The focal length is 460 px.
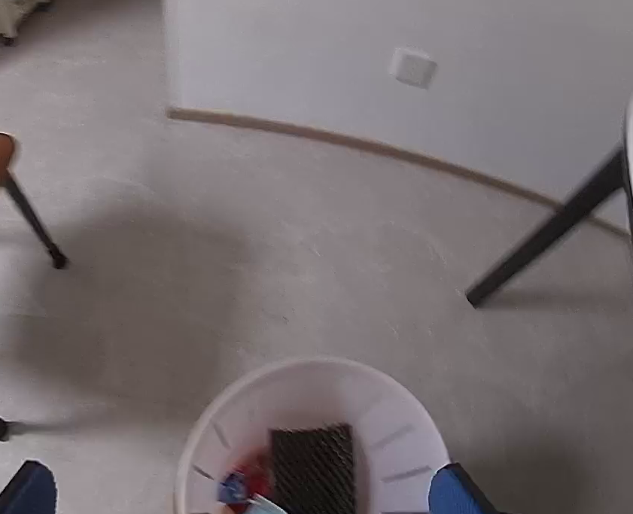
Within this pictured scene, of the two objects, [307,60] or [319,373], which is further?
[307,60]

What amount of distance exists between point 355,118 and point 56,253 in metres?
0.879

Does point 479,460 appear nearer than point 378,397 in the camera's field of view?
No

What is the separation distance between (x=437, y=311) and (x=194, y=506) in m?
0.879

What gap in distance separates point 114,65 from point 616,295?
1.874 meters

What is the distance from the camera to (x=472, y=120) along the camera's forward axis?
1241 millimetres

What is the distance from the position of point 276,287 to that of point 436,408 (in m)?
0.463

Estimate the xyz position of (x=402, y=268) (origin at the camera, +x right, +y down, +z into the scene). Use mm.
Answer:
(220, 24, 1179)

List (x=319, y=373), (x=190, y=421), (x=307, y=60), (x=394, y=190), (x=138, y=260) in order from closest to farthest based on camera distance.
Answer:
(x=319, y=373) → (x=190, y=421) → (x=138, y=260) → (x=307, y=60) → (x=394, y=190)

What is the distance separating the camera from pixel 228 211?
1.165 meters

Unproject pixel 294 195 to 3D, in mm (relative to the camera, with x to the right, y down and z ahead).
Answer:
(-55, -166, 1237)

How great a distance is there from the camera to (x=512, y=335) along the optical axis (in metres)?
1.146

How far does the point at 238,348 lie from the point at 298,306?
0.561 ft

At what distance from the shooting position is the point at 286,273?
3.603 feet

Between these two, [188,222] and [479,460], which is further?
[188,222]

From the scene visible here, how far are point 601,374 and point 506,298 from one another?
0.390 metres

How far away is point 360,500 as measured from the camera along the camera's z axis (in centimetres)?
50.5

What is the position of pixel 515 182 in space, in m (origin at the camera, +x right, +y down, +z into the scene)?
(0.650, -0.262, 1.404)

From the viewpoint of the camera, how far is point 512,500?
90.7cm

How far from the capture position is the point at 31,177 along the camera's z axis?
1124 millimetres

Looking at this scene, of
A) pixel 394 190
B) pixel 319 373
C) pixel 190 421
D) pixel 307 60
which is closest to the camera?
pixel 319 373

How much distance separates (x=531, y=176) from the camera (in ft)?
4.492

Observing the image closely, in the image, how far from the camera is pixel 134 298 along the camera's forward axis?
0.987 metres
